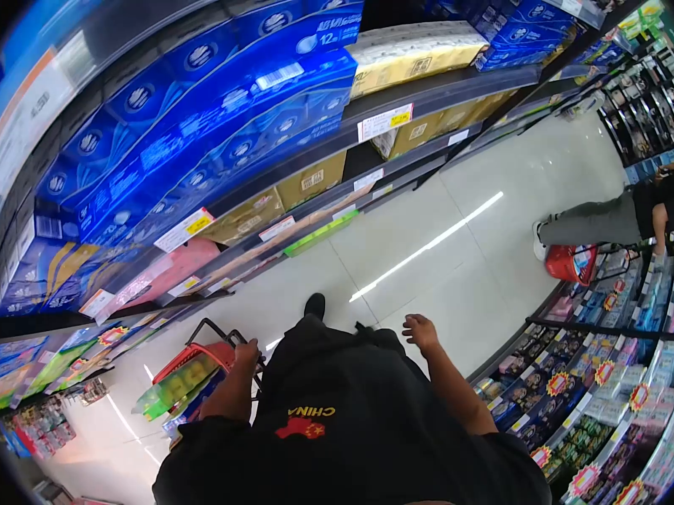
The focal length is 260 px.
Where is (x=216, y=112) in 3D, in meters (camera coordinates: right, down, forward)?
(-0.100, -0.114, 0.174)

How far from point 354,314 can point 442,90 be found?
1199mm

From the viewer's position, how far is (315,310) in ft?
4.40

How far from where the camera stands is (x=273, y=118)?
0.689 feet

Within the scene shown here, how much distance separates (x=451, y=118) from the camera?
1.872 ft

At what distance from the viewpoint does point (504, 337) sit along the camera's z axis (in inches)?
56.18

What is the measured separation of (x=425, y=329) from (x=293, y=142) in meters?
0.49

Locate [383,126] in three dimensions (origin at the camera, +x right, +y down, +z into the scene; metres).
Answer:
(0.068, -0.190, 0.356)

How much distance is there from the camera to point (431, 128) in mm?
584

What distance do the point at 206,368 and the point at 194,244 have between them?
0.86 m

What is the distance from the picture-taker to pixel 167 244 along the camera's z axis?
1.030ft

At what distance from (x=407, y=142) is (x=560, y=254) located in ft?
5.22

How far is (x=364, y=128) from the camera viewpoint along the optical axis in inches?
13.40

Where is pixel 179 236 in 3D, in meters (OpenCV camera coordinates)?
(-0.222, -0.022, 0.319)

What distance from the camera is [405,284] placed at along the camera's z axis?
1494 mm

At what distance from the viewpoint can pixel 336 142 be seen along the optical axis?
1.130 ft

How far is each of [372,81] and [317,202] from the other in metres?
0.36
